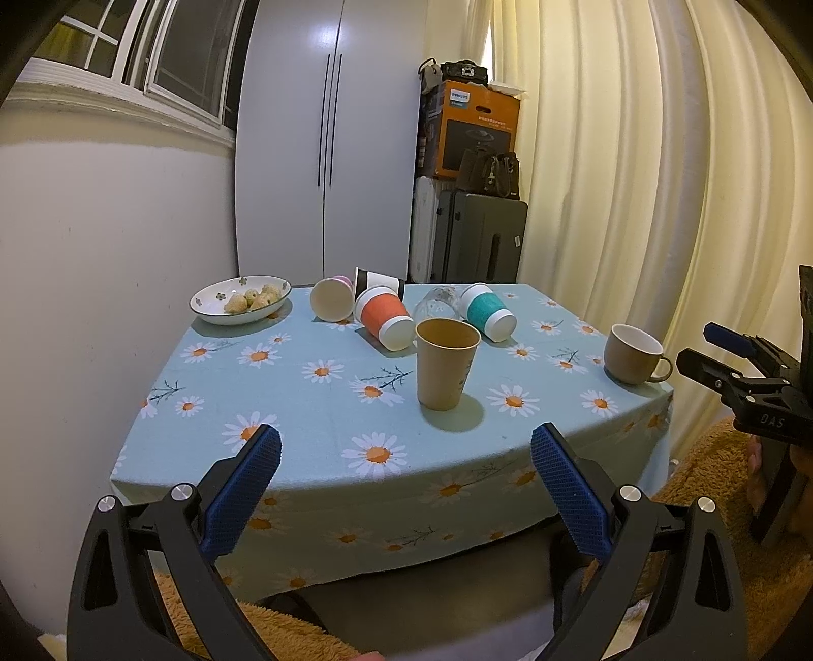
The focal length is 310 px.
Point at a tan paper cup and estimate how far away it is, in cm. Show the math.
Position in the image: (331, 299)
Edges: (327, 278), (337, 321)
Span in the image = √((337 - 327)² + (321 - 278)²) = 44 px
True span ≈ 7.5 cm
Depth = focal length × true span / span in the image = 310 × 7.5 / 44 = 52.8 cm
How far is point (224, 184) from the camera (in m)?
1.27
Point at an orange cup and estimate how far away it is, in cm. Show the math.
Position in the image: (382, 313)
Edges: (372, 333), (402, 302)
Span in the image = √((402 - 372)² + (333 - 302)²) = 43 px
True span ≈ 6.4 cm
Depth = focal length × true span / span in the image = 310 × 6.4 / 43 = 46.1 cm
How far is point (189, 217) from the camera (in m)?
0.92
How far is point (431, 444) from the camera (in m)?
0.30
